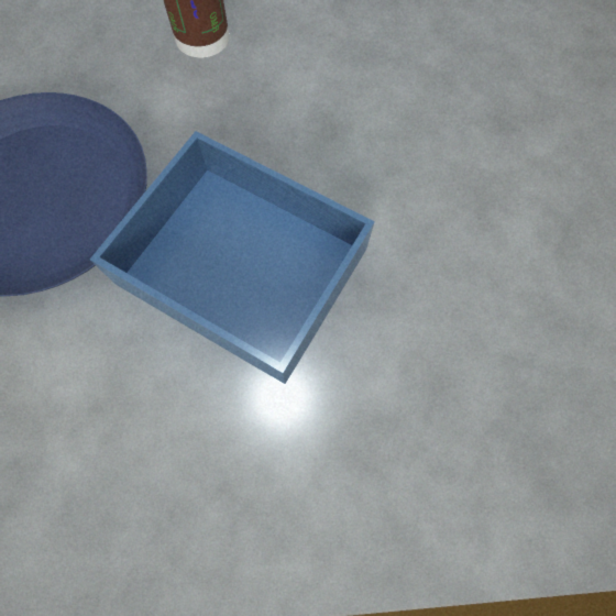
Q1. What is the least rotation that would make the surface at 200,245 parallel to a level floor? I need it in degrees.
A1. 0

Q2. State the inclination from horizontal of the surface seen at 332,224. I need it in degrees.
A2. 90

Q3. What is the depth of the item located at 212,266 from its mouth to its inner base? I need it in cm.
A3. 5

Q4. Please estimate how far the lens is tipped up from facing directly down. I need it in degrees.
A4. 19

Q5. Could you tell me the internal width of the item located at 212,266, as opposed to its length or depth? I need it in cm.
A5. 15

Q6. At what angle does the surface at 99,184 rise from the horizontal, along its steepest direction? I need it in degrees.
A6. 0

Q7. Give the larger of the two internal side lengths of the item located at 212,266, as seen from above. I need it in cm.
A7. 18

